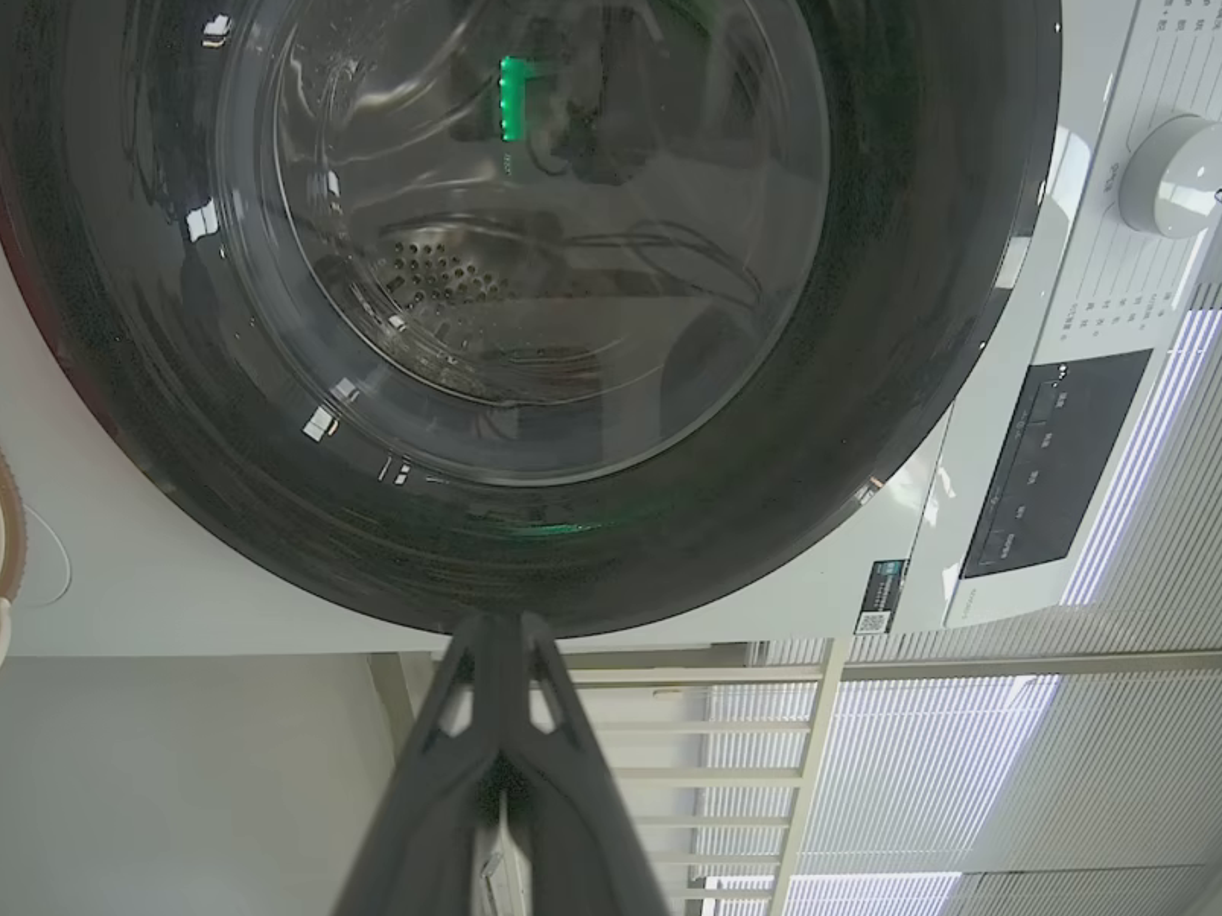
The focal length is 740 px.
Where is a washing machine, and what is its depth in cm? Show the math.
Position in the image: (607, 298)
Edges: (31, 314), (1186, 314)
Size in pixels = 1186 - 31 = 1155 px
Physical size ≈ 62.3 cm
Depth = focal length · physical size / size in pixels = 740 · 62.3 / 1155 = 39.9 cm
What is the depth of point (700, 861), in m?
2.274
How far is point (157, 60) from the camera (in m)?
0.320
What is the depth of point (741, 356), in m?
0.404
